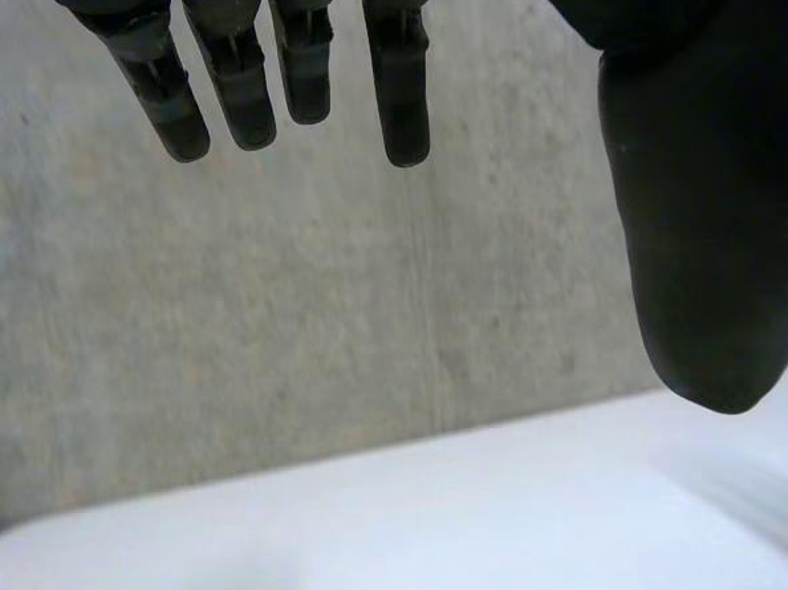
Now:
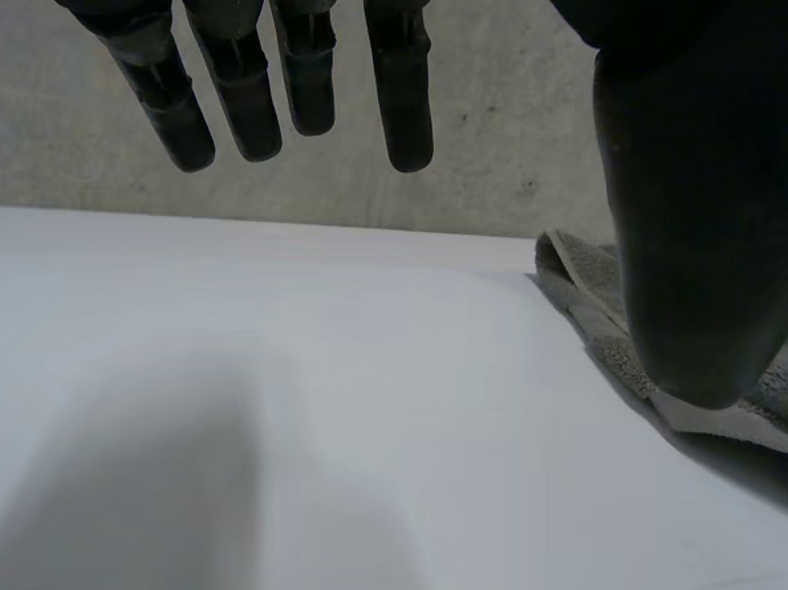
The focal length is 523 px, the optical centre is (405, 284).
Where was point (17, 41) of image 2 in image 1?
[129, 368]
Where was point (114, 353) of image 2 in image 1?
out of view
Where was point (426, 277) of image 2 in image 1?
[499, 496]
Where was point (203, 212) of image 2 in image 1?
[290, 461]
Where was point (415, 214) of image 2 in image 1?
[473, 412]
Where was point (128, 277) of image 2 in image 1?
[249, 571]
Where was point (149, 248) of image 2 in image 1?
[256, 524]
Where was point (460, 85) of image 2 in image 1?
[486, 296]
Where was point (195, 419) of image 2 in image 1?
out of view
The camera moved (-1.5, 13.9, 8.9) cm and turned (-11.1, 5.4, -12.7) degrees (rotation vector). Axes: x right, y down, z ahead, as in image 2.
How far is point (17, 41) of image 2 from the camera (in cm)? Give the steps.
In image 1: (129, 368)
Lens distortion: small
With the camera's turn undone = (129, 368) rotated by (11.1, -5.4, 12.7) degrees = (62, 197)
Disparity in y = 197 - 41 = 156 px
Pixels from centre = 197 - 284 = -87 px
Depth = (focal length · move down - pixels from centre · move ahead) / disparity = (523 · 13.9 - (-87) · 8.9) / 156 = (7269.7 - (-774.3)) / 156 = 8044 / 156 = 51.6 cm
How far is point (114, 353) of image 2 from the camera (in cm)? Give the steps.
In image 1: out of view, so can't triangulate
Depth ≈ 32.6 cm
